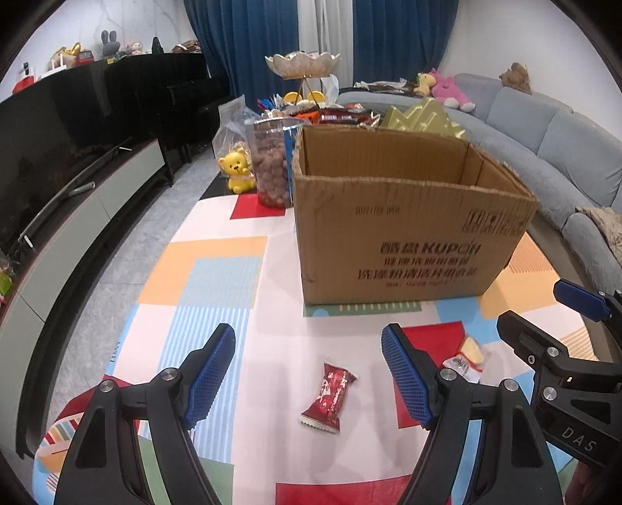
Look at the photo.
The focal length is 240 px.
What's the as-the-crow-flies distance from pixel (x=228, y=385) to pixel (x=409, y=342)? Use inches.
I'd say 7.1 inches.
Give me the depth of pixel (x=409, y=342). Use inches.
That's 3.7 inches.
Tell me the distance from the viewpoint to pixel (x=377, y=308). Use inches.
Approximately 9.9 inches.
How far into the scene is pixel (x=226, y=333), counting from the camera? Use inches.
4.1 inches from the camera.
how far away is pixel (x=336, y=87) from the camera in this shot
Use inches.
25.1 inches.
